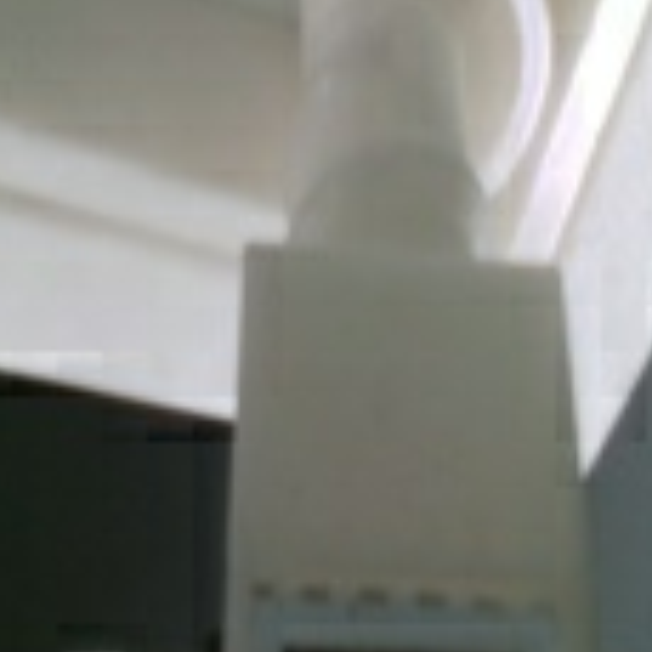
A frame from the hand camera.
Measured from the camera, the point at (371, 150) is 9 centimeters away.
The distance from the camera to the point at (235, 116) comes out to 14 centimeters.
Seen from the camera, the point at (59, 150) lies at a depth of 13 centimeters.
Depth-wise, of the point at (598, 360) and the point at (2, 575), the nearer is the point at (598, 360).
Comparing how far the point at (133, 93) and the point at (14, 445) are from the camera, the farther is the point at (14, 445).
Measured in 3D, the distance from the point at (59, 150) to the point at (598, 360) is 9 centimeters.
